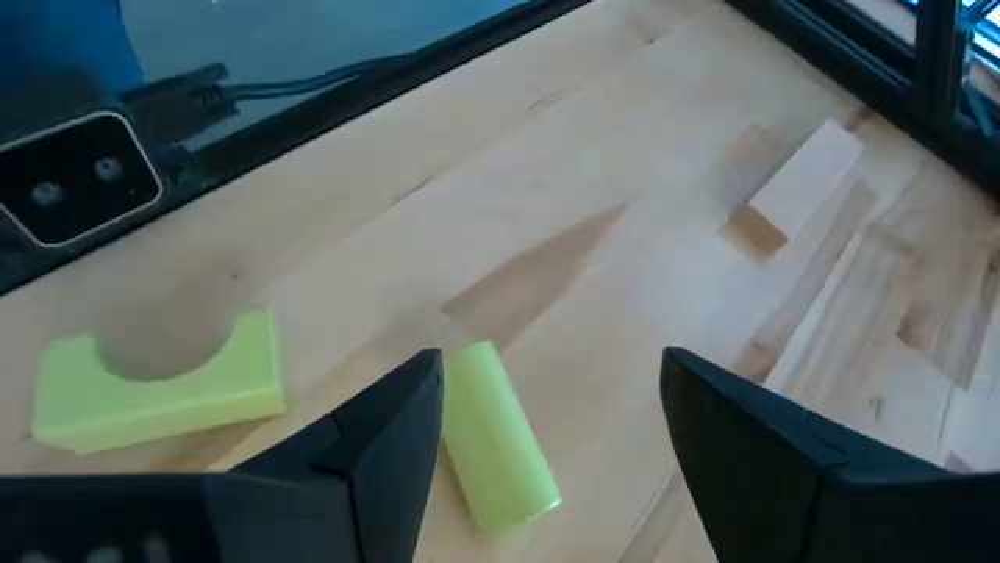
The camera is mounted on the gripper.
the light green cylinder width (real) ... 3 cm
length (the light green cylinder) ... 6 cm
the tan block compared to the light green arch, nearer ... the light green arch
